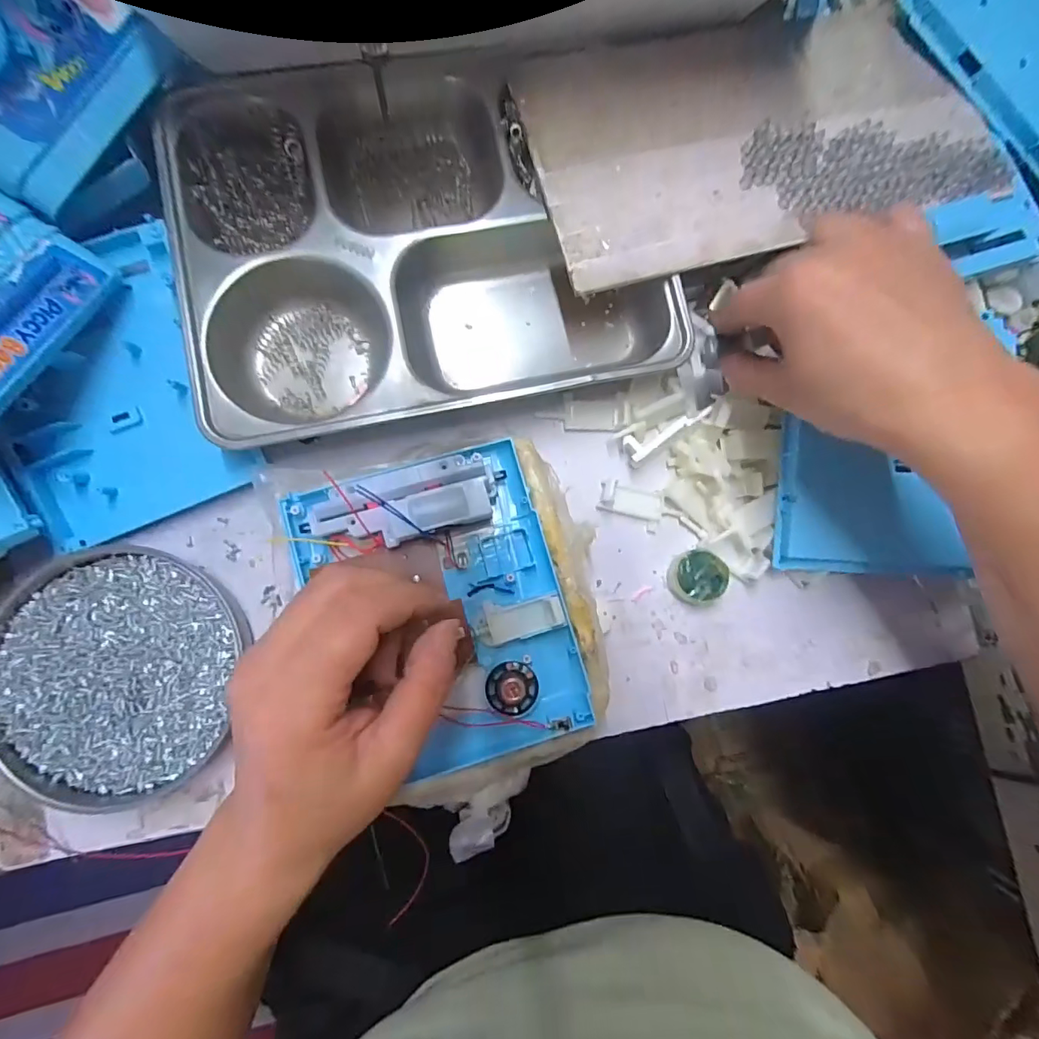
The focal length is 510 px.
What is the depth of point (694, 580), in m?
0.312
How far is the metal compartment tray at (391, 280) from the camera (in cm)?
31.6
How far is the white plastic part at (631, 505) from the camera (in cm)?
32.7
